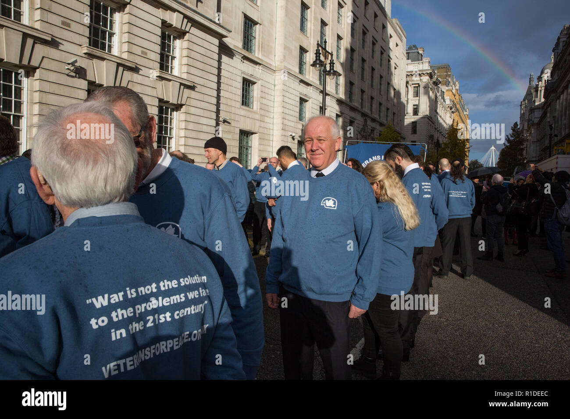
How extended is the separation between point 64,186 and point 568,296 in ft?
26.7

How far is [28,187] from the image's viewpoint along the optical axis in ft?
8.56

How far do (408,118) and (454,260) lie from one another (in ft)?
224

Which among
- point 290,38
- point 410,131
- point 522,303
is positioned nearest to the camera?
point 522,303

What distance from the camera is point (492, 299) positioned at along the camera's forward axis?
6328 millimetres

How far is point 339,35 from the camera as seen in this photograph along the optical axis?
32.4 m

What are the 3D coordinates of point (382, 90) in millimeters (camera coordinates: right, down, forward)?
(11800, -14345, 45062)

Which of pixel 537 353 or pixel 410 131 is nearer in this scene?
pixel 537 353

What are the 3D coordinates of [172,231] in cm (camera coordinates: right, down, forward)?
(-53, 11, 178)

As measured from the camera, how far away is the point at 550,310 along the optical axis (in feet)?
19.2

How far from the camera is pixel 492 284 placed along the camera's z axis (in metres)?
7.35

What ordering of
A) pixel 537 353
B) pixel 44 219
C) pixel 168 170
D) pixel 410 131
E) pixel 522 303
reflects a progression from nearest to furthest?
1. pixel 168 170
2. pixel 44 219
3. pixel 537 353
4. pixel 522 303
5. pixel 410 131

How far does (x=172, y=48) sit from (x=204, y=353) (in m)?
17.8

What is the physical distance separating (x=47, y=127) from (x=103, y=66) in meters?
14.1

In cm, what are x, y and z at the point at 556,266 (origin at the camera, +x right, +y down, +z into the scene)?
(581, 122, 798)

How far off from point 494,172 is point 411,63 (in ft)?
218

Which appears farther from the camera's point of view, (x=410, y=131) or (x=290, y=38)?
(x=410, y=131)

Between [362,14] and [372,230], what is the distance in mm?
40421

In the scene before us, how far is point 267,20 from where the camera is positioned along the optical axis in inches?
917

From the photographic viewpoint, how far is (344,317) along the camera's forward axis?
8.81 feet

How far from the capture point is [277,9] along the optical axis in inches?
955

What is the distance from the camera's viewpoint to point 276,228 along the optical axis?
3068mm
